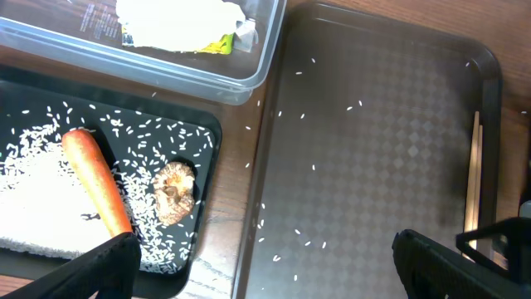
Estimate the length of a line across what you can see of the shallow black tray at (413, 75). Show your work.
True span ~ 30.0 cm
Edge pixels: (258, 147), (496, 189)
Apparent span = sqrt((496 - 258)**2 + (189 - 147)**2) = 242 px
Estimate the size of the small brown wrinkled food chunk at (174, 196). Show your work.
True span ~ 6.2 cm
Edge pixels: (174, 162), (174, 223)
Apparent span = 223 - 162 = 61 px
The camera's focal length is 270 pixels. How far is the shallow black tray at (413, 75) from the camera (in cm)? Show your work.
Distance from the camera = focal length * true span / apparent span = 270 * 30.0 / 242 = 33.5 cm
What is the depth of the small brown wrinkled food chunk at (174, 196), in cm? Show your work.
Distance from the camera = focal length * true span / apparent span = 270 * 6.2 / 61 = 27.4 cm
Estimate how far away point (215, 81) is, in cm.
23.0
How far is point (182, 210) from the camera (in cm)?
27.7
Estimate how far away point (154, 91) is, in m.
0.307
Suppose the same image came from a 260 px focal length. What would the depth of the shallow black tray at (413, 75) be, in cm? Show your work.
Distance from the camera = focal length * true span / apparent span = 260 * 30.0 / 242 = 32.2 cm
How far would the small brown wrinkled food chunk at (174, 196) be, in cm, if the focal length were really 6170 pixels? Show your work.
Distance from the camera = focal length * true span / apparent span = 6170 * 6.2 / 61 = 627.1 cm
